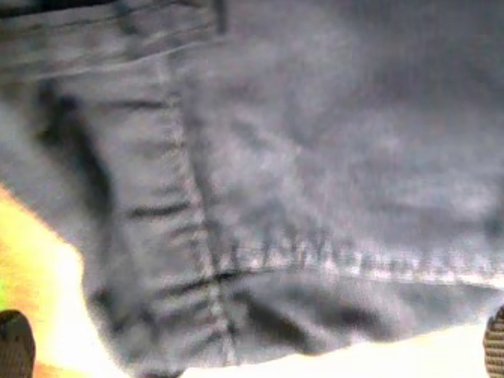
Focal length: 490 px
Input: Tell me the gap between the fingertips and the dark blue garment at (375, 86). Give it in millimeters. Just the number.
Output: 54
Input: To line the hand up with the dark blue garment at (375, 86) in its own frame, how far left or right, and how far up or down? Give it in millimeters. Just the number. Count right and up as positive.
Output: 23, 44
